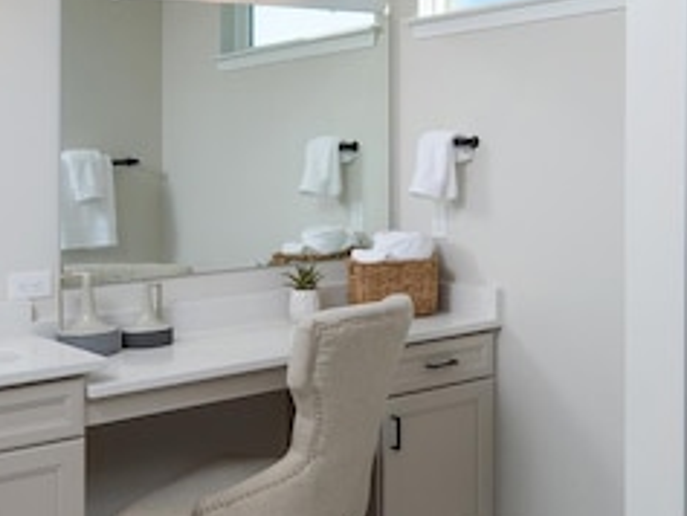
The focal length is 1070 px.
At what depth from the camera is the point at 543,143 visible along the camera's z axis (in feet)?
11.3

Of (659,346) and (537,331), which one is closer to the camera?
(659,346)

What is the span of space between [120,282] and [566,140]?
1.49 meters

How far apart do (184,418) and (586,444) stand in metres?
1.30

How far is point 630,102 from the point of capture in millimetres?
1921

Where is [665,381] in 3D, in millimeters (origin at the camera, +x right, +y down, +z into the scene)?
(575, 219, 1891)

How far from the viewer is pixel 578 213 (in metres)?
3.36

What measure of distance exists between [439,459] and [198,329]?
898 mm

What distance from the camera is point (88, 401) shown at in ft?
9.37

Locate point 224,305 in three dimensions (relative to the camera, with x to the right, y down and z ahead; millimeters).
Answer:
(-393, 156, 3686)

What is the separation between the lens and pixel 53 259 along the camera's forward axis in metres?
3.35

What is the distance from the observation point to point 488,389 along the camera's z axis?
3632 millimetres

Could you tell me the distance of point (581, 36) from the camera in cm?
328

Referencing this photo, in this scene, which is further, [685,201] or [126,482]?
[126,482]

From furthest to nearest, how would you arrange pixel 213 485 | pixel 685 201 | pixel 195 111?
pixel 195 111
pixel 213 485
pixel 685 201

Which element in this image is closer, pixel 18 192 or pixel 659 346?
pixel 659 346

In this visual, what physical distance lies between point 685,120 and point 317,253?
7.19 ft

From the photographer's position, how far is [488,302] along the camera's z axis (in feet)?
12.1

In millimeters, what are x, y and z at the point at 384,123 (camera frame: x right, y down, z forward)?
(156, -507, 3994)

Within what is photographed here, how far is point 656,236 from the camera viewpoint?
6.19 ft

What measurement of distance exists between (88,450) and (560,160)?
1731mm

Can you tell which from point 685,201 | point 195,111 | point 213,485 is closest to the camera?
point 685,201

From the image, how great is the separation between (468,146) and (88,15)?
133cm
